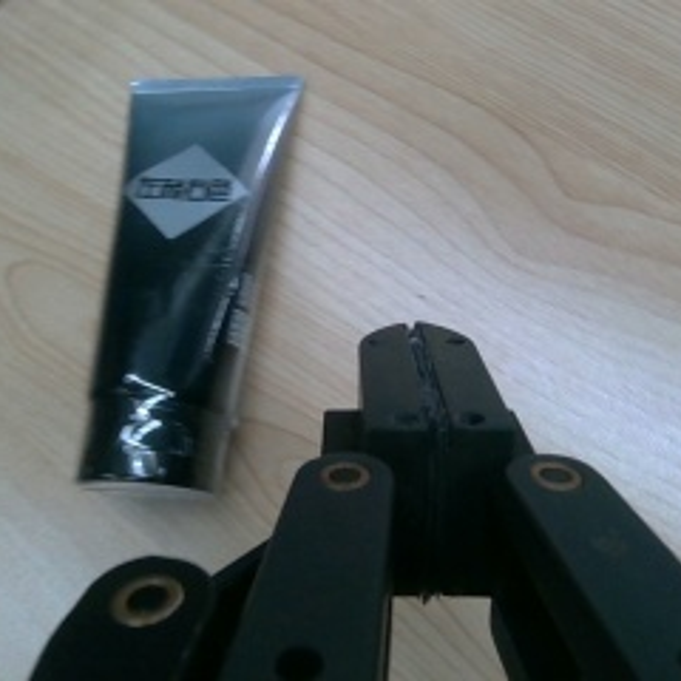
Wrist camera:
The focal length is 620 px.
Q: The glossy black packet near (208, 131) width in centimeters? No need to be exact.
A: 4 cm.
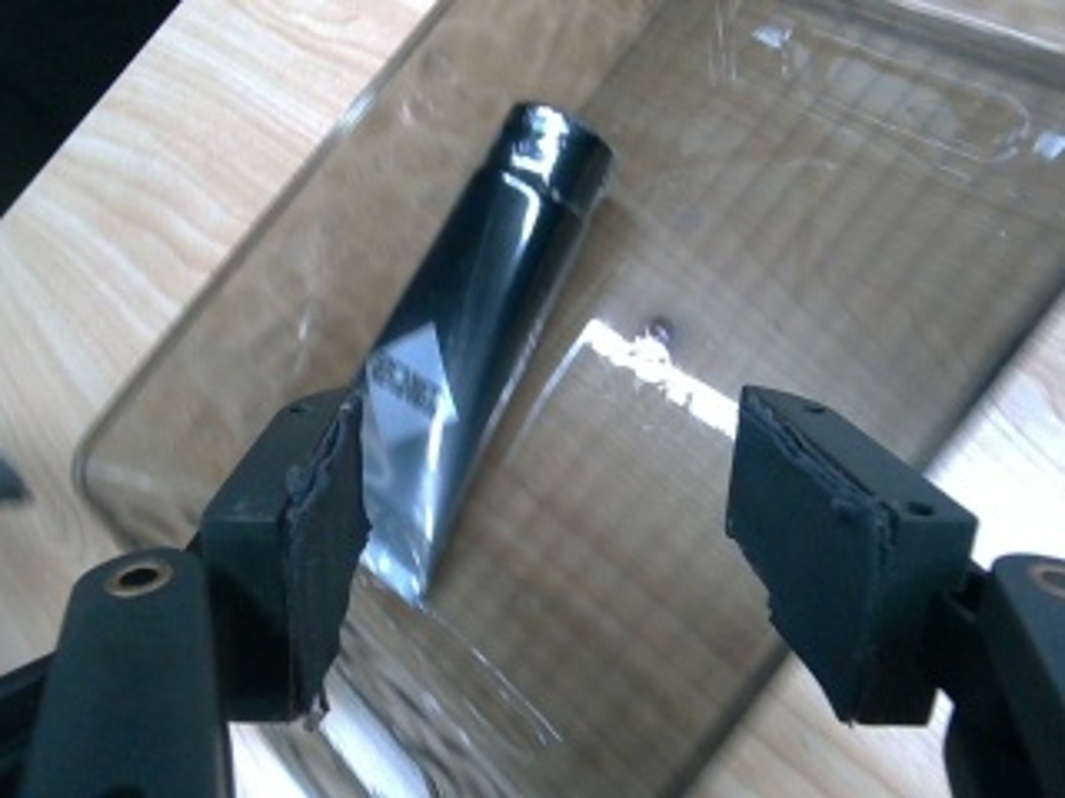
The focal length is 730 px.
Q: The black tube near (444, 367) width in centimeters? No need to be exact.
A: 4 cm.
